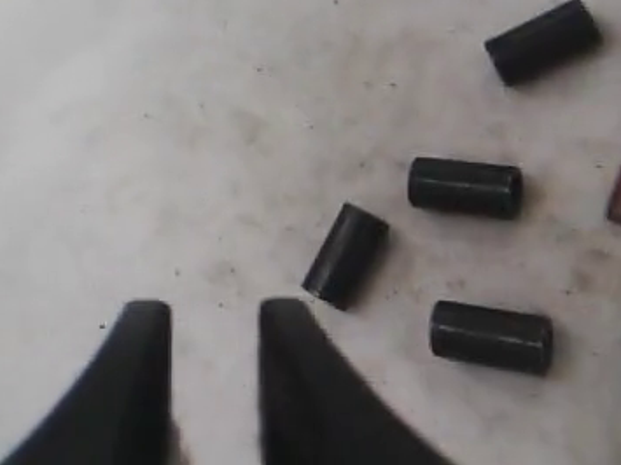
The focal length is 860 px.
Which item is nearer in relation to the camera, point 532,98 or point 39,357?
point 532,98

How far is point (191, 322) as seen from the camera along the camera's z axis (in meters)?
0.336

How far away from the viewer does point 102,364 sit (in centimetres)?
9.6

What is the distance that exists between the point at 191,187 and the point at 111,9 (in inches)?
4.10

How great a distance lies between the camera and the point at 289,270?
326 mm

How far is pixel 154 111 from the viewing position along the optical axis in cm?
36.5

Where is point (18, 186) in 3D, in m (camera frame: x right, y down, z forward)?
(-0.135, -0.021, 0.386)

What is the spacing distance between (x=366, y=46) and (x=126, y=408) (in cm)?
26.4

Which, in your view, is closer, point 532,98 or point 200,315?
point 532,98

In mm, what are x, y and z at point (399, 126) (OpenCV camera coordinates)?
(33, -39, 320)

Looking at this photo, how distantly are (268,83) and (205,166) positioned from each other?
0.043 meters

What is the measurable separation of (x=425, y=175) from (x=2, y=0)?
250 millimetres

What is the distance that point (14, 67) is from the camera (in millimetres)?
403

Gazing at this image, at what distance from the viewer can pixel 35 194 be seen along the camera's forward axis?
381 millimetres

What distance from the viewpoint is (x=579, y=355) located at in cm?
28.3

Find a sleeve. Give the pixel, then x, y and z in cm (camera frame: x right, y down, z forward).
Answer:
[347,254], at (1.2, 0.7, 30.2)

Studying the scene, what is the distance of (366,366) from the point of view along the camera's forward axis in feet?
1.007
